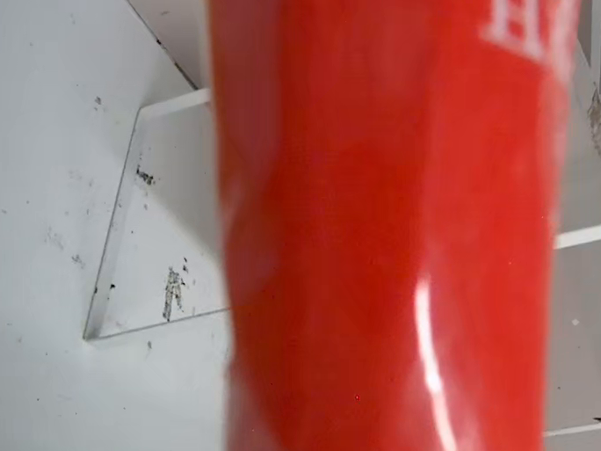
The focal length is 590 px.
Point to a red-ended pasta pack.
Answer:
(382, 201)

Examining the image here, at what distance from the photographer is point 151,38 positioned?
22.39 inches

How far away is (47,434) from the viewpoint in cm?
34.3

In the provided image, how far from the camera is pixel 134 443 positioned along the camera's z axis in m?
0.41

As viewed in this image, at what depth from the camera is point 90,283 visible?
407mm

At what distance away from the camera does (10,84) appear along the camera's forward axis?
1.266 feet

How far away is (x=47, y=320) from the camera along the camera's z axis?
1.196 feet

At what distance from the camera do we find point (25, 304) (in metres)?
0.35

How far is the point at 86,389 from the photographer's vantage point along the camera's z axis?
380 millimetres
